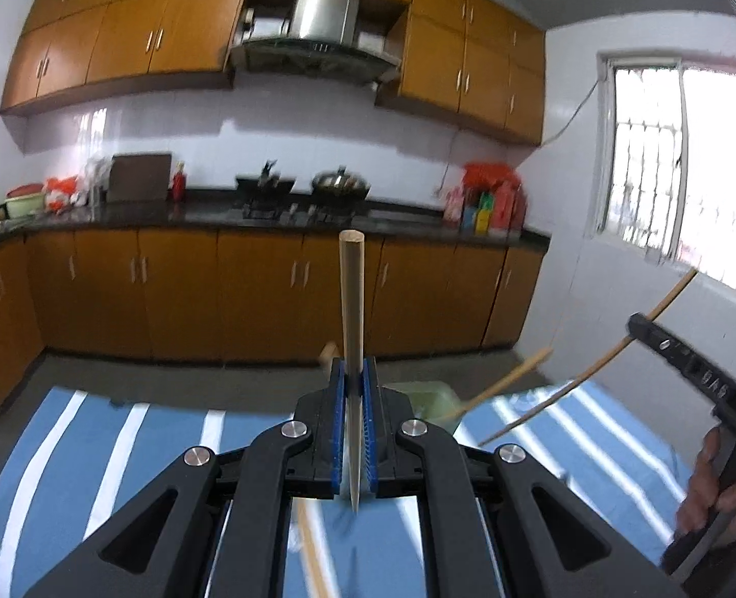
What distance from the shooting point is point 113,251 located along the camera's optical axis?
1.061 m

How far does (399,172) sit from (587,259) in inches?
52.03

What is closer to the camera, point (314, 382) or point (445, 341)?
point (314, 382)

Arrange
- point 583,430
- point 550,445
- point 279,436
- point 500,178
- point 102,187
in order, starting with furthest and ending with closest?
point 500,178 → point 102,187 → point 583,430 → point 550,445 → point 279,436

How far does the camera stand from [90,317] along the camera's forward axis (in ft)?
3.666

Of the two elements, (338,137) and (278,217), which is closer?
(278,217)

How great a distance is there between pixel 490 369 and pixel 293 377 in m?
1.209

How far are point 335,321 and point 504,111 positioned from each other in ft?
5.454

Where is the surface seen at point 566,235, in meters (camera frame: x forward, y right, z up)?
(1.694, 1.266, 0.388)

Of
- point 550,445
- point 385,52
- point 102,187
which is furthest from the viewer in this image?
point 385,52

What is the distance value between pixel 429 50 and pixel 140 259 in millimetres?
1846

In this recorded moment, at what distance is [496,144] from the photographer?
6.826 ft

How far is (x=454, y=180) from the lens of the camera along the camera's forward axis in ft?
6.849

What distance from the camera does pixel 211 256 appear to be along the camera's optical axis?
4.078 ft

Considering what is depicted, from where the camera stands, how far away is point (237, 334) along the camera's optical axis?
4.680ft

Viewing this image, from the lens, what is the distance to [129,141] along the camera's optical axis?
4.293 feet

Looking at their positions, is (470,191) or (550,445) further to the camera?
(470,191)

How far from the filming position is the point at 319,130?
168.9 cm

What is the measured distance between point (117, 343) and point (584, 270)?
263.1cm

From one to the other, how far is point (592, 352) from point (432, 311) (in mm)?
1035

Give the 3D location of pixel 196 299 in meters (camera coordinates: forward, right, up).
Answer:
(1.292, -0.779, -0.007)

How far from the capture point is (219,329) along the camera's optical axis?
4.545 feet

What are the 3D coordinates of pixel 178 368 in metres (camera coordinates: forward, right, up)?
(1.387, -0.969, -0.370)
